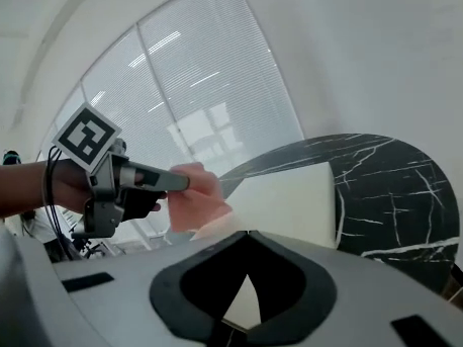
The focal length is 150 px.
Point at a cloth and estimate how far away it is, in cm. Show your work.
Location: (194, 206)
Opposite edges: (193, 163), (202, 226)
Size in pixels = sqrt((202 - 193)**2 + (226 - 163)**2) = 64 px
Physical size ~ 11.3 cm
Distance from the camera = focal length * physical size / size in pixels = 150 * 11.3 / 64 = 26.5 cm
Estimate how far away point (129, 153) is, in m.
1.481
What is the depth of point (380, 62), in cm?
50.6
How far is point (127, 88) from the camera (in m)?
1.296
